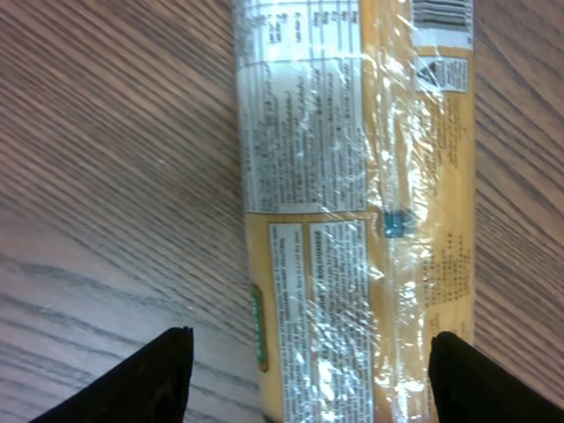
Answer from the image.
How far is the barcode at (443, 17) from where the picture was taken? (in cm) No need to be exact. -> 12
Given the wrist camera frame, should the end effector be moved up or down to point directly at the barcode at (443, 17)? -> up
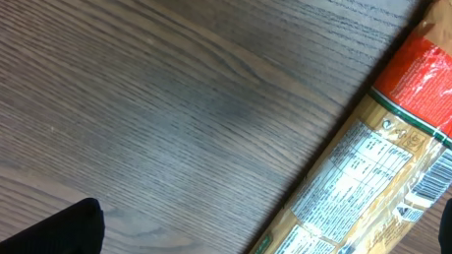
How far is the barcode at (447, 167) from where the picture was taken? (in cm) No need to be exact. -> 20
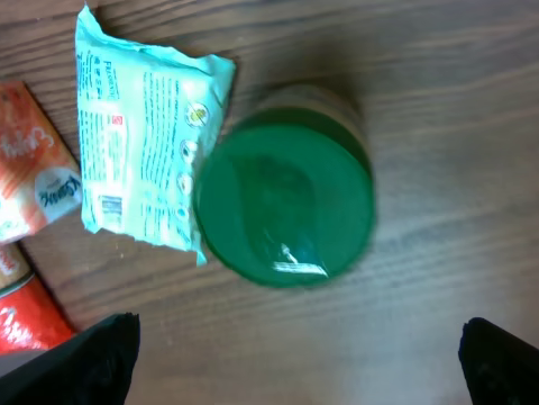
How far is the orange packet at (10, 167) from where the picture was taken? (in cm) No need to be exact. -> 18
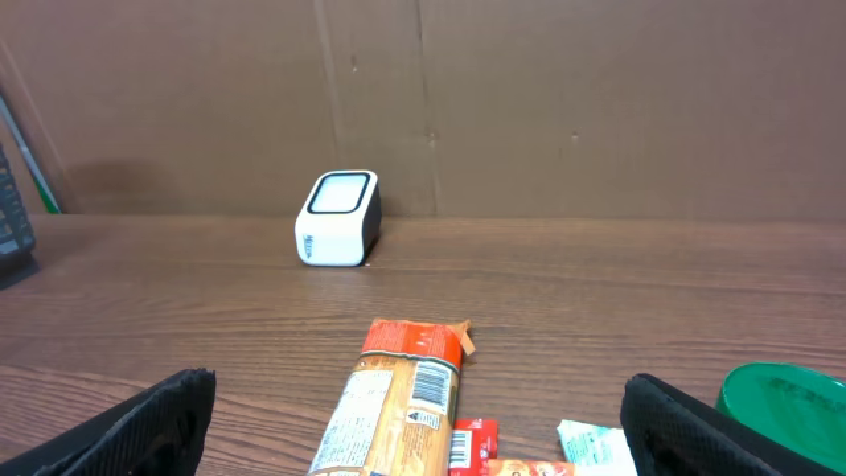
How far is the barcode at (432, 377) from where the picture was taken? (in cm) No need to be exact. -> 32
